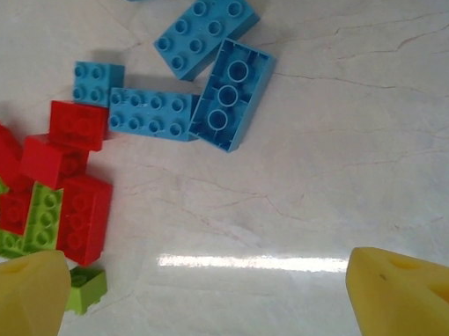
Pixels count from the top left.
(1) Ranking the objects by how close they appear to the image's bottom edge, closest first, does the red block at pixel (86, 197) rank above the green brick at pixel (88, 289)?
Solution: no
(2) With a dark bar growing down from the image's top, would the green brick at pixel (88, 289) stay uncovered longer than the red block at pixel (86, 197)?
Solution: yes
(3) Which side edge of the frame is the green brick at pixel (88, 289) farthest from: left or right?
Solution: right
